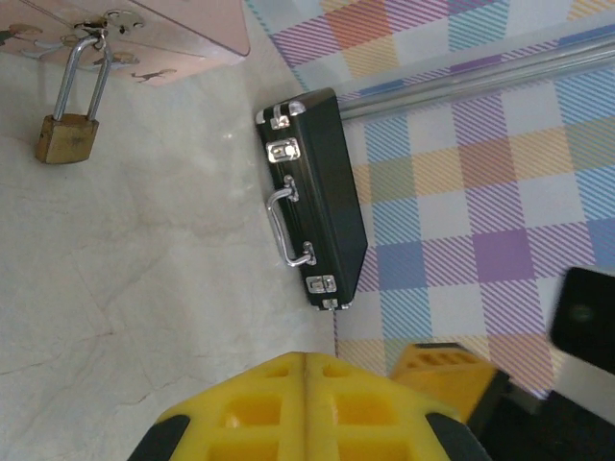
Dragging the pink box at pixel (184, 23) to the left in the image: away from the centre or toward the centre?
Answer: away from the centre
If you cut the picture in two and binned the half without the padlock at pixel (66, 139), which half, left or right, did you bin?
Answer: right
